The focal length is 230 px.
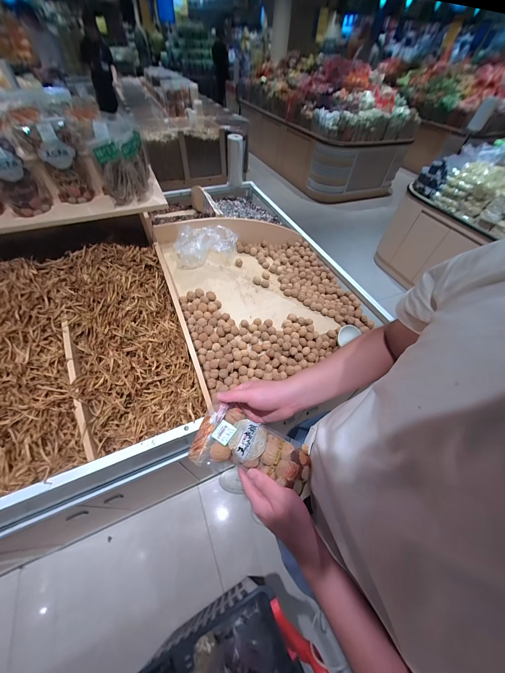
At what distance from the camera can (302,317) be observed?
2.881 ft

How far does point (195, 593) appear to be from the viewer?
1.017 m

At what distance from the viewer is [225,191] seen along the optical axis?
1514mm

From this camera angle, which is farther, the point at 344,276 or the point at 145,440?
the point at 344,276

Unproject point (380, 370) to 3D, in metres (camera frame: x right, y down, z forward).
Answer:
(0.231, 0.061, 0.425)

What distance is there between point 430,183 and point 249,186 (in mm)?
1635

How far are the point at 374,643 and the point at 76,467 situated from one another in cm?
62.7

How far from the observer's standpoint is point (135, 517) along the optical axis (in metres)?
1.109

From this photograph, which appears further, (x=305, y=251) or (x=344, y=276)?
(x=305, y=251)

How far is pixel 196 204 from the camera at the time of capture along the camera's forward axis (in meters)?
1.316

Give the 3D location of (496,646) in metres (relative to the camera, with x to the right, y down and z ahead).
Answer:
(0.157, 0.200, 0.151)

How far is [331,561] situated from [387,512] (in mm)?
143

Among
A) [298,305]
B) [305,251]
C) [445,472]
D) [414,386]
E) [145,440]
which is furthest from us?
[305,251]

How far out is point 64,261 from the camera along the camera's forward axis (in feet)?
2.343

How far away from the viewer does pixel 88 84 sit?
0.594 metres

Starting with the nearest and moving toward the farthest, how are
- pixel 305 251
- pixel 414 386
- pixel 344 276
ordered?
pixel 414 386, pixel 344 276, pixel 305 251

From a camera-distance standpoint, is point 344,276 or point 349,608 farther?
point 344,276

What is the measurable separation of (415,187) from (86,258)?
8.378 feet

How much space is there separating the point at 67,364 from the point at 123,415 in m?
0.192

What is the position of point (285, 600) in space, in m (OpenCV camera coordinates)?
(0.138, 1.101, 0.979)

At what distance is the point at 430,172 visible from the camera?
1976 mm

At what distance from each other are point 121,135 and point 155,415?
28.73 inches

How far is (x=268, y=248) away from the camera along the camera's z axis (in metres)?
1.118
